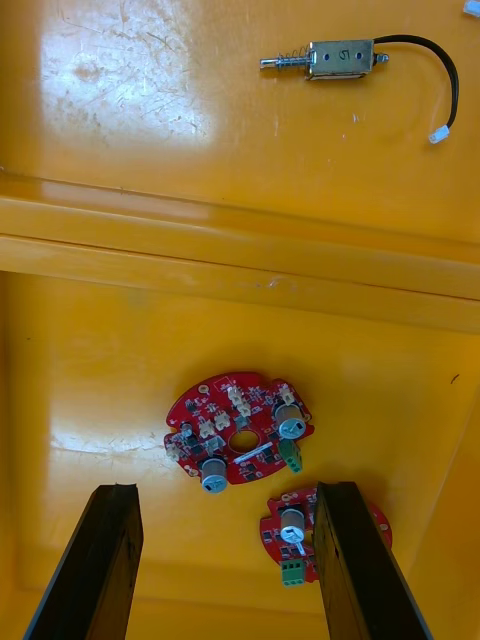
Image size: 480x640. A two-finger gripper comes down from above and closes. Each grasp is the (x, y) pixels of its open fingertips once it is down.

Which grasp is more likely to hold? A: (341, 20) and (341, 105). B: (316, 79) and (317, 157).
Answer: A

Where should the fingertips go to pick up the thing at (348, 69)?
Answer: [[312, 106], [315, 22]]

